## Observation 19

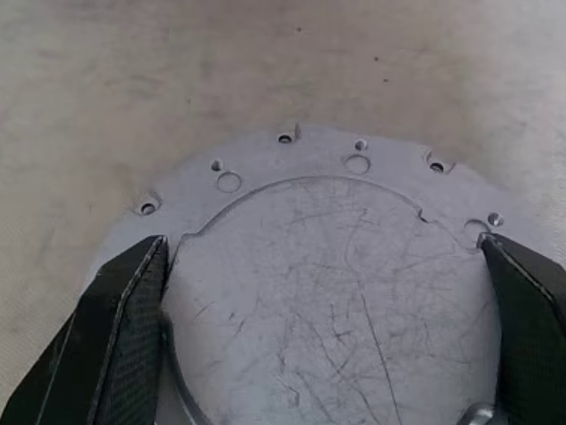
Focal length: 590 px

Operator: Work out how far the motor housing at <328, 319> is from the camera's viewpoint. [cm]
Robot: 10cm
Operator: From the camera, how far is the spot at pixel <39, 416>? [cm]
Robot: 7cm
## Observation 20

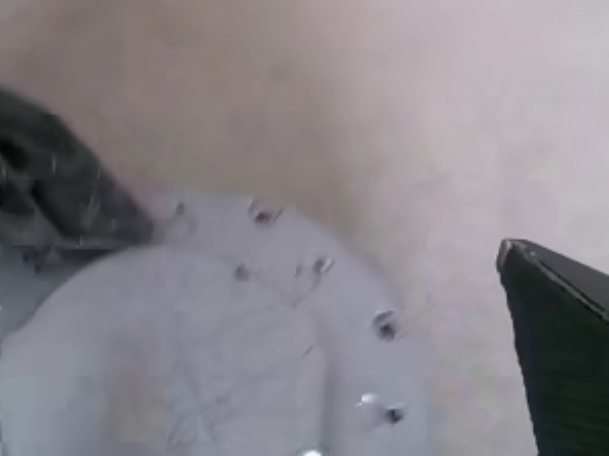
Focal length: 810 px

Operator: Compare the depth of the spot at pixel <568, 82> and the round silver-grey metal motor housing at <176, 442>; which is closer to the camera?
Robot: the round silver-grey metal motor housing at <176, 442>
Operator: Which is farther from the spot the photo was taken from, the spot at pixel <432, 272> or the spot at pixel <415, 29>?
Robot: the spot at pixel <415, 29>
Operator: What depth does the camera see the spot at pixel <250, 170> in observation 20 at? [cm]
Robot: 20cm
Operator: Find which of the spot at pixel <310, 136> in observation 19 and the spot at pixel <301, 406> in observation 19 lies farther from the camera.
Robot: the spot at pixel <310, 136> in observation 19
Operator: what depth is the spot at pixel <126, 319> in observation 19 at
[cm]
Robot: 8cm
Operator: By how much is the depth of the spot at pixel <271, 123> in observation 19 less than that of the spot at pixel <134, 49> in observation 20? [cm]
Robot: 7cm
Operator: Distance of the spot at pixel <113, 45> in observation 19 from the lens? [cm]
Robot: 16cm
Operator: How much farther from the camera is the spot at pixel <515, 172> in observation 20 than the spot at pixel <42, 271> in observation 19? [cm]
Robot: 8cm
